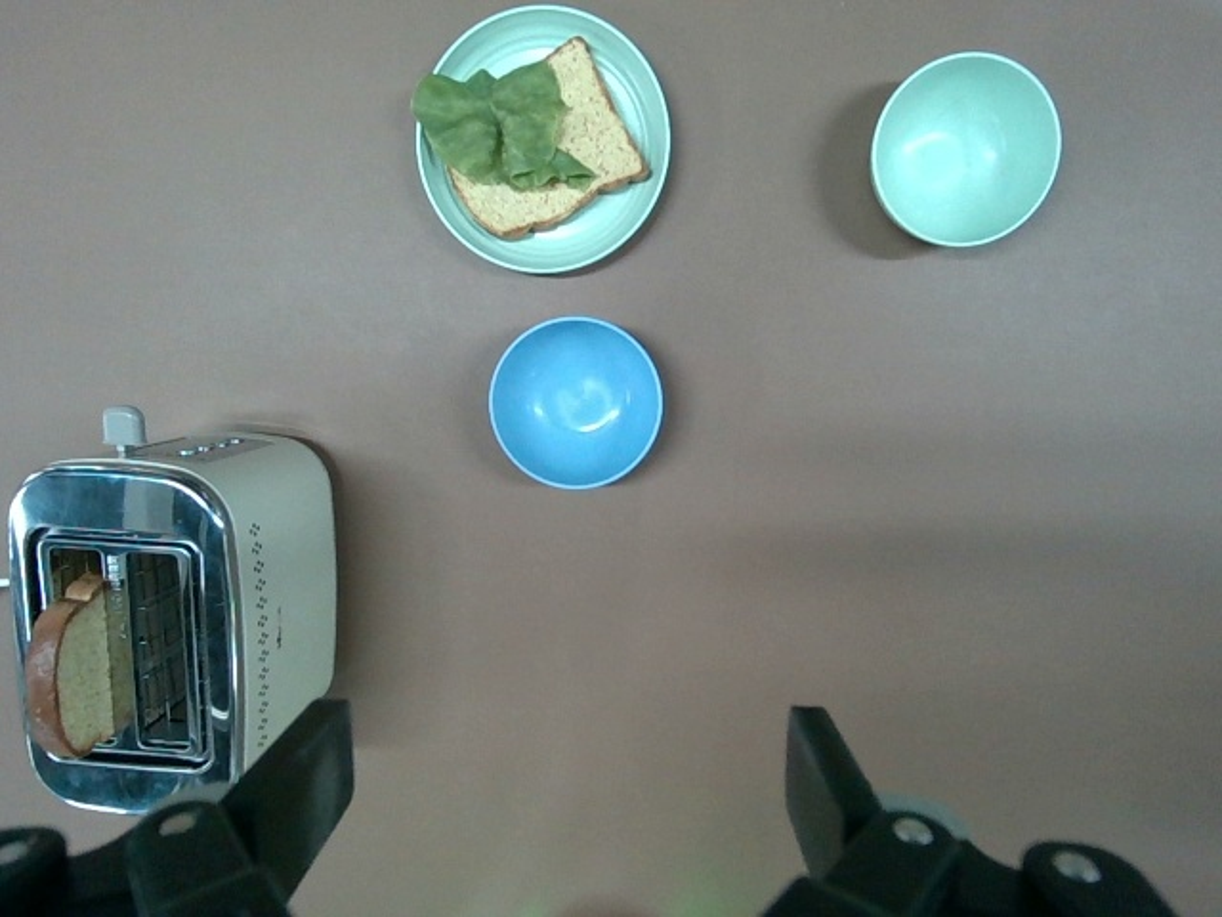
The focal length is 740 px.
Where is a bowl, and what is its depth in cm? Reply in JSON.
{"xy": [965, 153], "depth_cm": 57.6}
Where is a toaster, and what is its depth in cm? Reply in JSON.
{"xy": [205, 533], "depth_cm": 47.6}
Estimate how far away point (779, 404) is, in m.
0.623
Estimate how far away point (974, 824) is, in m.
0.672
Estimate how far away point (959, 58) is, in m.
0.532
